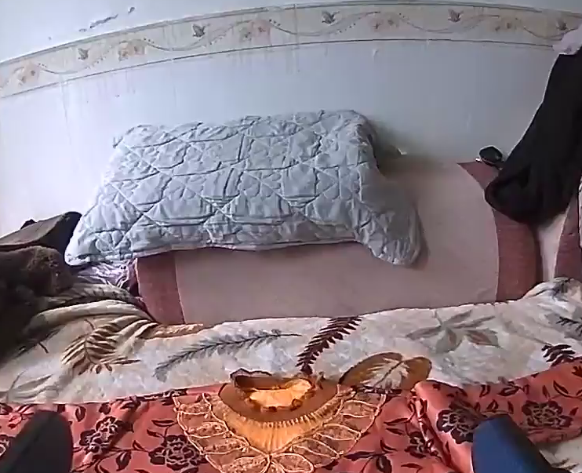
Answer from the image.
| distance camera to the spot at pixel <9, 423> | 534 mm |
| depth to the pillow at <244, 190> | 821 mm |
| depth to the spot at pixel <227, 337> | 813 mm |
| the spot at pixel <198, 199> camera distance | 820 mm |
